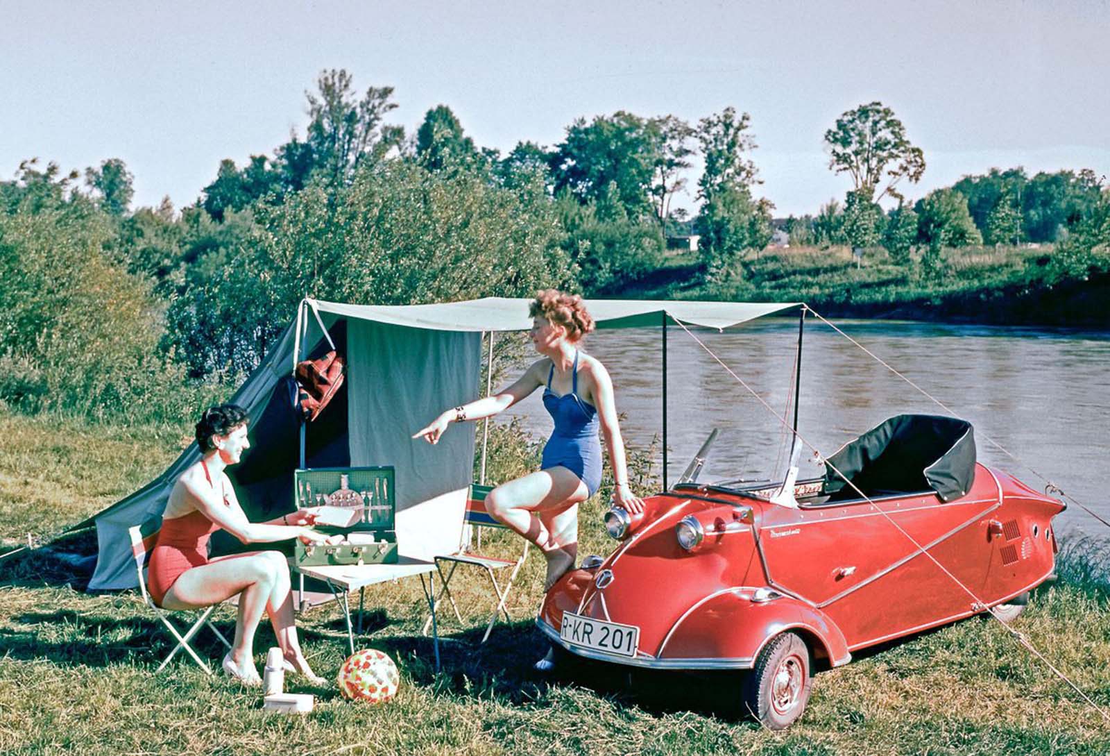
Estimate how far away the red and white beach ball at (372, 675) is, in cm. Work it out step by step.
Edge pixels: (337, 676), (400, 675)
Actual span ≈ 25.6 cm
Span in pixels = sqrt((400 - 337)^2 + (676 - 675)^2) = 63 px
Focal length ≈ 1140 px
Distance from the camera = focal length * actual span / span in pixels = 1140 * 25.6 / 63 = 463.2 cm
